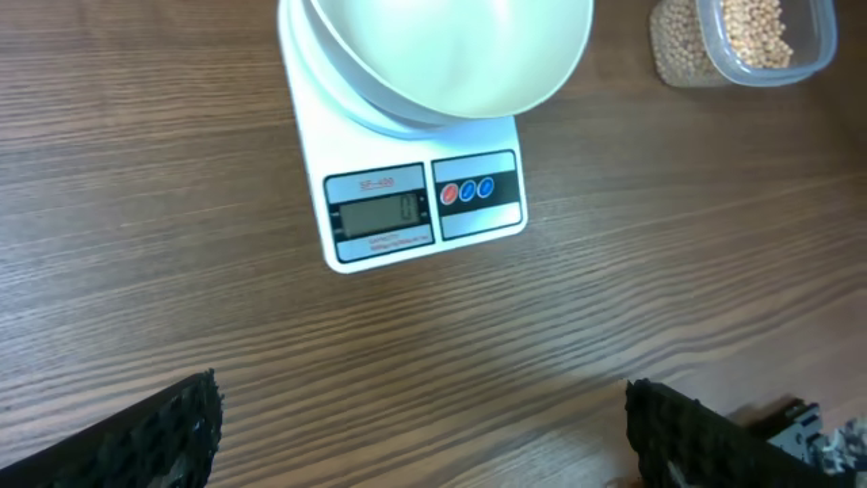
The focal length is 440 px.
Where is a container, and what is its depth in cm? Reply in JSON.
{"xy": [699, 27], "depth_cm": 35.3}
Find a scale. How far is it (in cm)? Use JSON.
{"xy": [416, 187], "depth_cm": 29.3}
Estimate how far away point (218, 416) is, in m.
0.096
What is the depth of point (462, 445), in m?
0.322
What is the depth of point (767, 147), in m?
0.471
